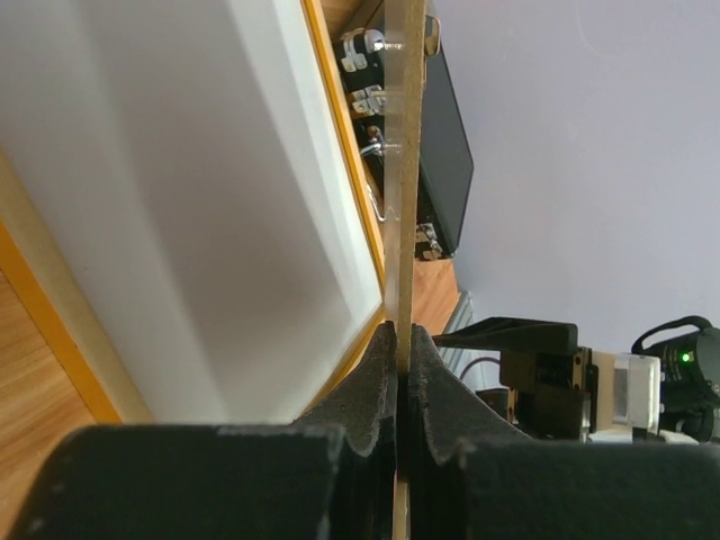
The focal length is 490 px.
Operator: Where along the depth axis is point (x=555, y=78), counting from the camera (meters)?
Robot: 0.707 m.
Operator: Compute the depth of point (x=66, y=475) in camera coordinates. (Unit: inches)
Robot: 1.3 in.
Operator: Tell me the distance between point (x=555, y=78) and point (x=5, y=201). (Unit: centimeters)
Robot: 70.8 cm.
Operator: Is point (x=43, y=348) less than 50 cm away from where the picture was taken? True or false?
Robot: True.
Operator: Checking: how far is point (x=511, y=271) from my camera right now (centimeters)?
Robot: 86.8 cm.
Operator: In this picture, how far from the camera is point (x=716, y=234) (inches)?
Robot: 27.6 in.
